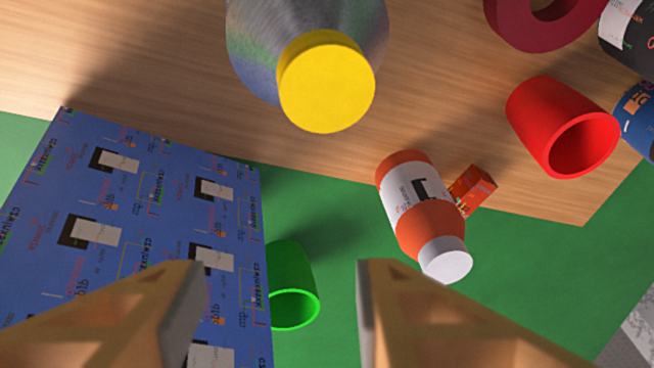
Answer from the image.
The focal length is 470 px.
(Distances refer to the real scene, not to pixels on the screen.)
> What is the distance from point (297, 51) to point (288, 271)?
23.6 cm
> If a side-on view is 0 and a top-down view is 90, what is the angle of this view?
51 degrees
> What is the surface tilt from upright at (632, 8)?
0 degrees
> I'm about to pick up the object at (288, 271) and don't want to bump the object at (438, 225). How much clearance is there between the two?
7.7 cm
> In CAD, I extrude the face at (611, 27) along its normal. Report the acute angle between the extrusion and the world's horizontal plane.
0 degrees
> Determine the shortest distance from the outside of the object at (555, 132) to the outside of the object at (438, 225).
5.8 cm
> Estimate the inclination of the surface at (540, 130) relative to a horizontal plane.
89 degrees
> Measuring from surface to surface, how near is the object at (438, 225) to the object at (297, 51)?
11.5 cm
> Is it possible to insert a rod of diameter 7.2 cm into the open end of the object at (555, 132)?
no
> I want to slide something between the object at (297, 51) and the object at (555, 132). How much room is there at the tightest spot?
14.0 cm
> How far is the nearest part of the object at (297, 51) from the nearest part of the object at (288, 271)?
16.8 cm
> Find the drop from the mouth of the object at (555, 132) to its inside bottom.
5.4 cm
